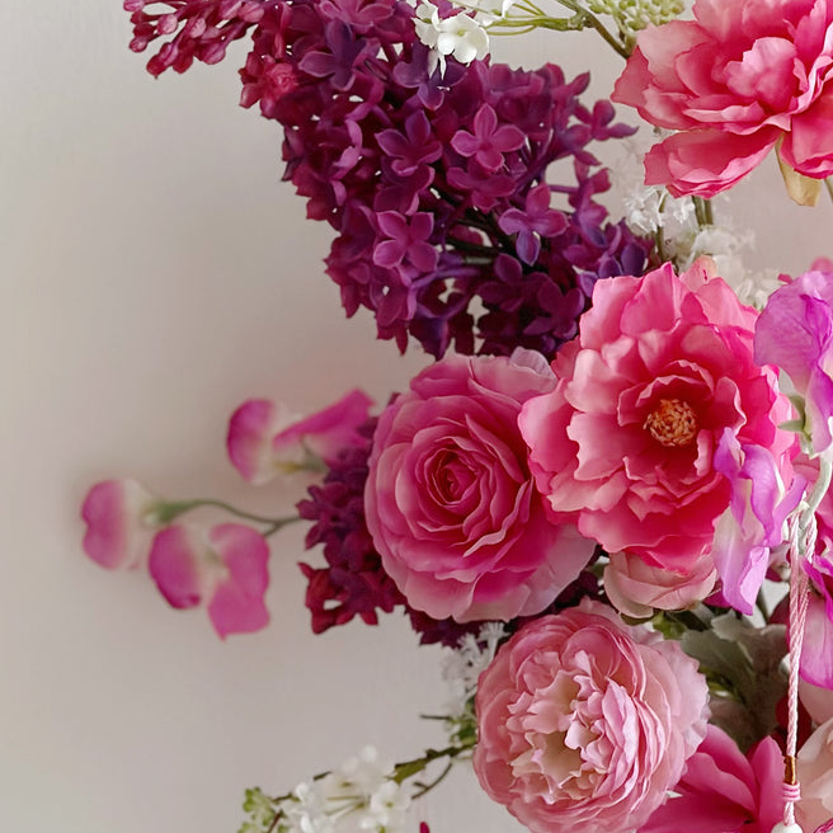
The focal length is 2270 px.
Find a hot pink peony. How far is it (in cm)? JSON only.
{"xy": [652, 414], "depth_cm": 70.5}
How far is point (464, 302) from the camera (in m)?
0.81
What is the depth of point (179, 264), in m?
0.98
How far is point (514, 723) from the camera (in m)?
0.75
